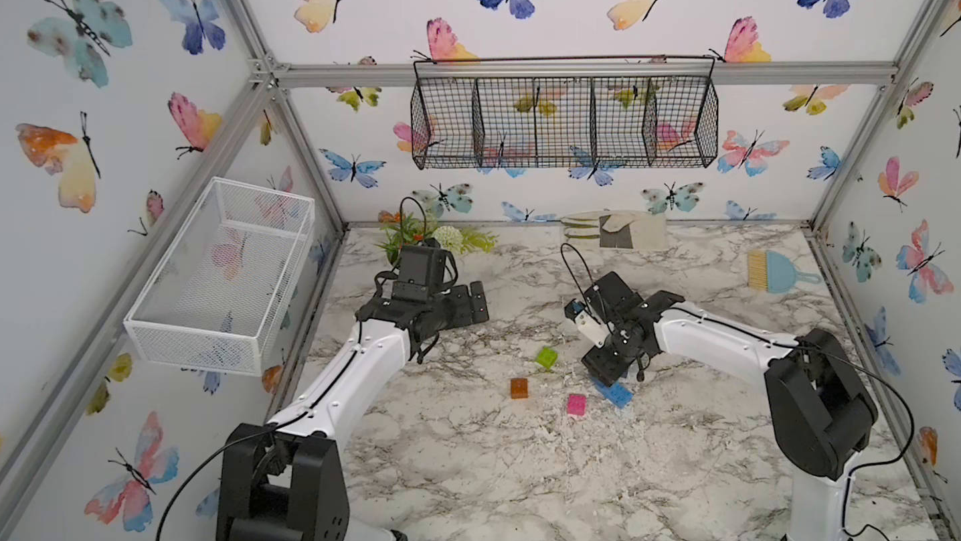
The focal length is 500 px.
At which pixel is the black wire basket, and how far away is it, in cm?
(674, 122), 101.8 cm
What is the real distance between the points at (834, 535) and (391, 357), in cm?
56.8
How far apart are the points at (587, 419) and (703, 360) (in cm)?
36.0
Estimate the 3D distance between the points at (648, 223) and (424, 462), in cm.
73.7
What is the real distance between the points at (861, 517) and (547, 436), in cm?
53.0
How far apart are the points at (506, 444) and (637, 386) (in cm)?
26.7
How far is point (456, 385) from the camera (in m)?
0.967
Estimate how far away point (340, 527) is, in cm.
47.1
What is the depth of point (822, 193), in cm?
119.9
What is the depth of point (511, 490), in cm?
84.4
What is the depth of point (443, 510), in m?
0.826
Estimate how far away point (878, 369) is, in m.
1.038
